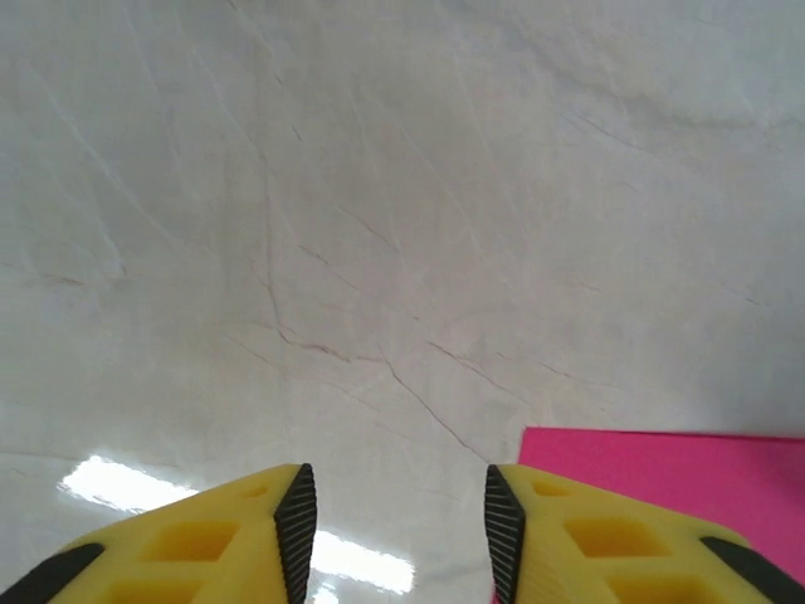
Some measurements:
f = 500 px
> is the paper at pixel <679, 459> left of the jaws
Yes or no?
No
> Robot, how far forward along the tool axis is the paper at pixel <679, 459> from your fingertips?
9.5 centimetres
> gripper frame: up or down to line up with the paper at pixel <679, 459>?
Down
